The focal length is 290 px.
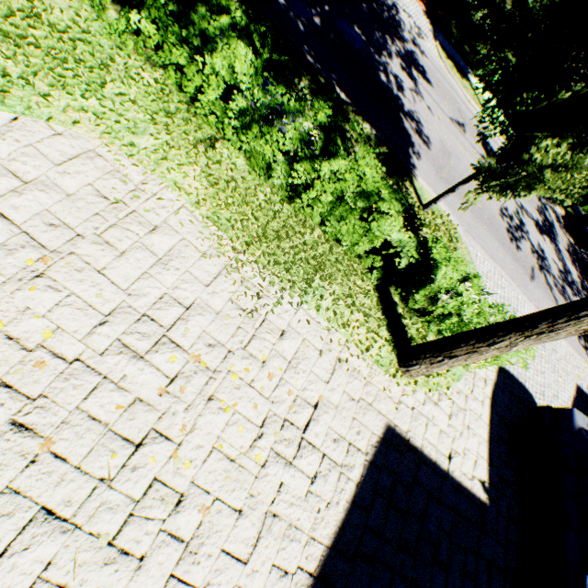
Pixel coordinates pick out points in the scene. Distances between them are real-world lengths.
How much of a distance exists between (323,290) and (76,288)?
3.80m

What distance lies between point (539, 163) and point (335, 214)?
389 centimetres

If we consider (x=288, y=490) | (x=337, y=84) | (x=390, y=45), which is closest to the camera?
(x=288, y=490)

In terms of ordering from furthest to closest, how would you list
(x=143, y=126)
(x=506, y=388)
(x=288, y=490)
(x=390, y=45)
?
(x=390, y=45), (x=506, y=388), (x=143, y=126), (x=288, y=490)

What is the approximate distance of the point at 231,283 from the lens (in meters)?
4.68

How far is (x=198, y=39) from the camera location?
4473 millimetres

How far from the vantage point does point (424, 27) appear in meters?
14.0

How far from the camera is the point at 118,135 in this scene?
179 inches

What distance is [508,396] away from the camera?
752 cm

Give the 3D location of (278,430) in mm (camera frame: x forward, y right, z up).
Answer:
(4285, -221, -1989)

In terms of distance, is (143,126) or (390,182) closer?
(143,126)

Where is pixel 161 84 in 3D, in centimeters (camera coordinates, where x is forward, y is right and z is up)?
(526, -237, 375)

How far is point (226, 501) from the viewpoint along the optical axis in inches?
144

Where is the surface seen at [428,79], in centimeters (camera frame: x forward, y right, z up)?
(1213, 555, 885)

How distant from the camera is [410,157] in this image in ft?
30.0

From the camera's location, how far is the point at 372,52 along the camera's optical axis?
10242 millimetres

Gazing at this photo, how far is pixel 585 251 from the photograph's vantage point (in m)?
14.9

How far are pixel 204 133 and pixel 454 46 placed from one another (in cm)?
1789

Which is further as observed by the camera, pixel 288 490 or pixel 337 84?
pixel 337 84

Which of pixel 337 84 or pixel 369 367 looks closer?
pixel 369 367

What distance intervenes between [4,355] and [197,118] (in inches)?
180

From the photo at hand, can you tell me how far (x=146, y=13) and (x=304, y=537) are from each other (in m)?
8.16

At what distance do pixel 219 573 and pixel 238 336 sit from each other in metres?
2.79
